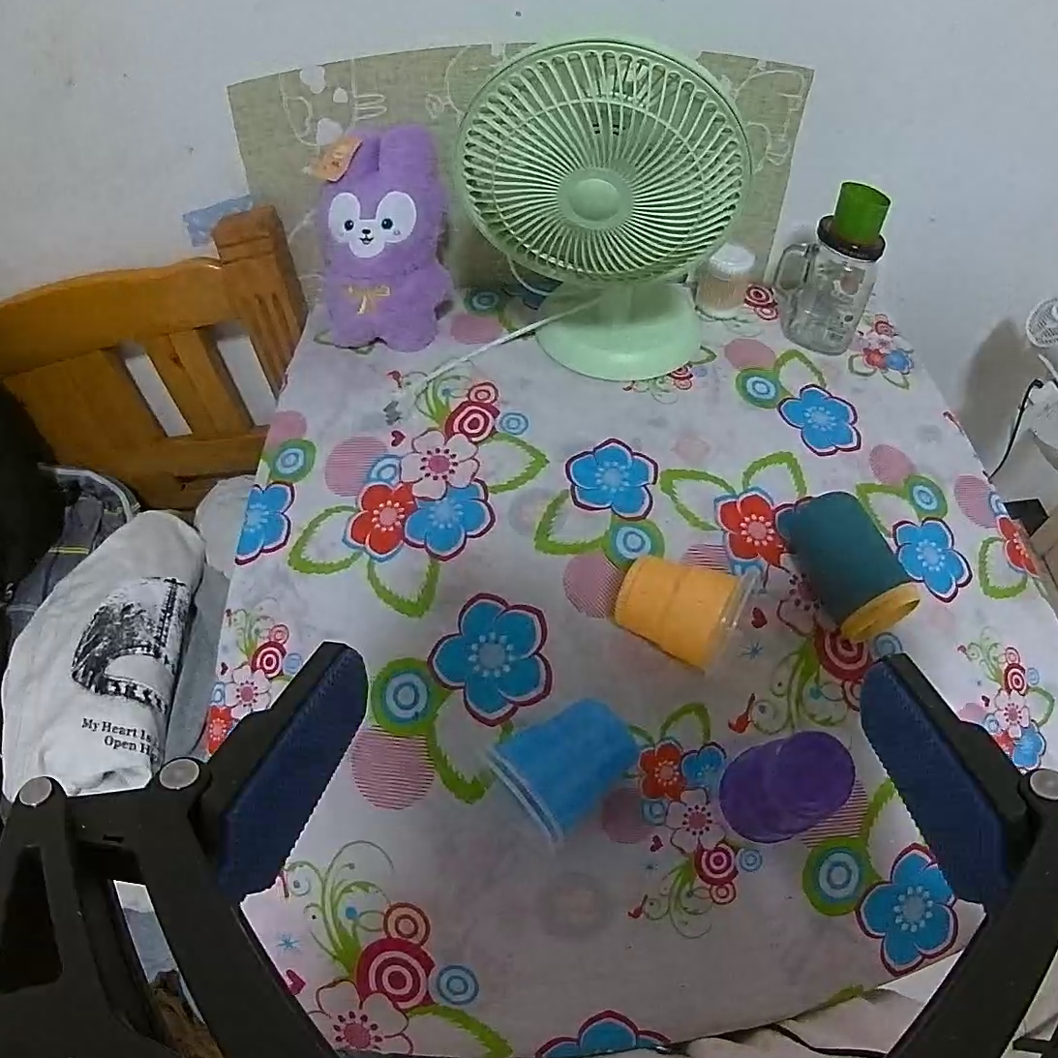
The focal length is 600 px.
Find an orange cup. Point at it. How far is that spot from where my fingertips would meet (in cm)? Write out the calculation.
Where the fingertips would meet: pixel (608, 632), depth ~ 13.1 cm
Orange cup: pixel (681, 608), depth ~ 36.3 cm
Ahead = object depth - fingertip depth = 36.3 - 13.1 = 23.2 cm
Right of the fingertips ~ 4.5 cm
Down from the fingertips ~ 4.7 cm
Straight-line distance = sqrt(ahead**2 + right**2 + down**2) = sqrt(23.2**2 + 4.5**2 + 4.7**2) = 24.1 cm
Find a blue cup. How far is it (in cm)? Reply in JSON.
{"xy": [558, 766], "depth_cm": 29.6}
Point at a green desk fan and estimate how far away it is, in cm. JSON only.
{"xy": [601, 158], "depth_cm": 35.5}
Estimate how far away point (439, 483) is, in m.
0.484
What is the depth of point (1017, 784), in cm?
6.3
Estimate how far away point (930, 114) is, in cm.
53.0
